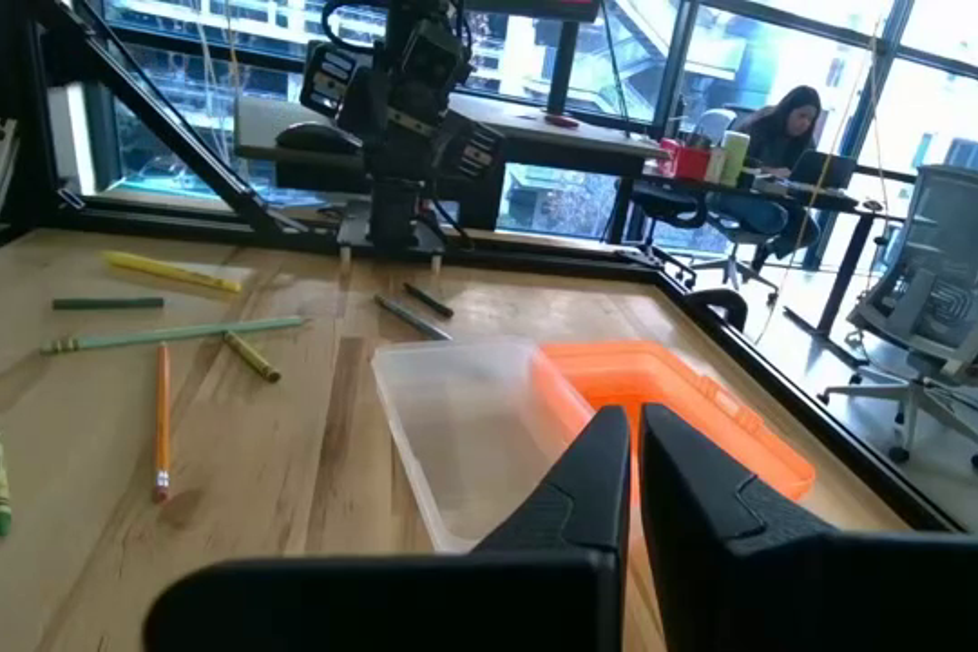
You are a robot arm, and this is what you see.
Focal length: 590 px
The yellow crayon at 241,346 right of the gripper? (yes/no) No
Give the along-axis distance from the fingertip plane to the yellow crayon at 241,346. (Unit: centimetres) Approx. 32.4 centimetres
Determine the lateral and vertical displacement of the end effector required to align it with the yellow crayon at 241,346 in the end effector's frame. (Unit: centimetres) Left: 26.8 centimetres, then down: 11.7 centimetres
